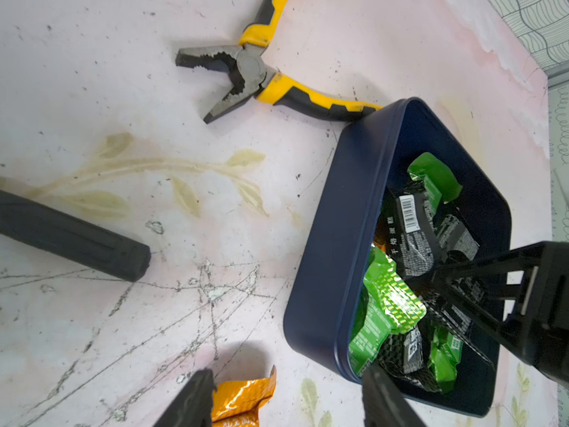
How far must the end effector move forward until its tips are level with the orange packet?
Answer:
Around 3.7 cm forward.
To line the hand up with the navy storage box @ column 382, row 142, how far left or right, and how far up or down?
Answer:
6.3 cm right and 4.9 cm up, roughly.
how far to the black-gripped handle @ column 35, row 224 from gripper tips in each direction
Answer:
The black-gripped handle @ column 35, row 224 is 10.8 cm left, 3.4 cm up and 4.5 cm forward.
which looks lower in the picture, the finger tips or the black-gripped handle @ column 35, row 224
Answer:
The finger tips are lower in the picture.
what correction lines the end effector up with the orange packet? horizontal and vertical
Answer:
Roughly 2.7 cm left and 6.1 cm down.
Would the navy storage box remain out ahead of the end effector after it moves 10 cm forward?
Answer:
Yes.
